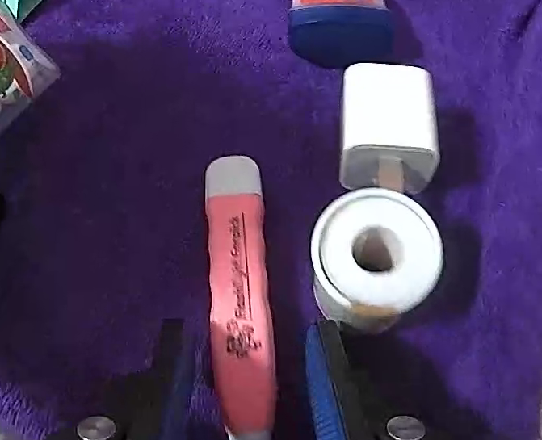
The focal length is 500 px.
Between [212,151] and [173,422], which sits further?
[212,151]

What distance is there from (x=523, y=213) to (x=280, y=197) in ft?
0.234

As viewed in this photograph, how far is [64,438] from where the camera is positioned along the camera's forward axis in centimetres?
7.1

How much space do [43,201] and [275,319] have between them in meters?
0.089

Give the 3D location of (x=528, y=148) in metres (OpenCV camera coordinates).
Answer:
(0.071, -0.019, 0.122)

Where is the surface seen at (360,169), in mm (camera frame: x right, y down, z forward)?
(25, -14, 137)

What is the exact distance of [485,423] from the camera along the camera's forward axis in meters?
0.093

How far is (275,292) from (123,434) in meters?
0.071

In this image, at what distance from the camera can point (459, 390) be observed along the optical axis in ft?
0.359

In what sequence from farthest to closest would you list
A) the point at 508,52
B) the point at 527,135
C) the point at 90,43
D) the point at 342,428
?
the point at 90,43 → the point at 508,52 → the point at 527,135 → the point at 342,428

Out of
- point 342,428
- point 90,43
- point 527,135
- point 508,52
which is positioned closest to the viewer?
point 342,428

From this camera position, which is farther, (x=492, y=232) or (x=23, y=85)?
(x=23, y=85)

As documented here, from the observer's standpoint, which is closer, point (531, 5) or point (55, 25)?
point (531, 5)

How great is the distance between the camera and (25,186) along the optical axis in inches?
6.34

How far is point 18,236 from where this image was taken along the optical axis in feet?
0.502

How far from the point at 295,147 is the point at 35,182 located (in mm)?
91

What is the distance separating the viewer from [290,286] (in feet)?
0.458

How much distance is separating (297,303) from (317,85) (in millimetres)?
76

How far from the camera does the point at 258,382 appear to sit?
118mm

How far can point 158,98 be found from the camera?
0.561 ft

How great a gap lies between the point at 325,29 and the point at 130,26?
0.083 meters

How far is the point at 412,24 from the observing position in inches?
6.76

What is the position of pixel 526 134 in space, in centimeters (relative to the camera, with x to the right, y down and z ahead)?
(7.2, -2.4, 12.5)
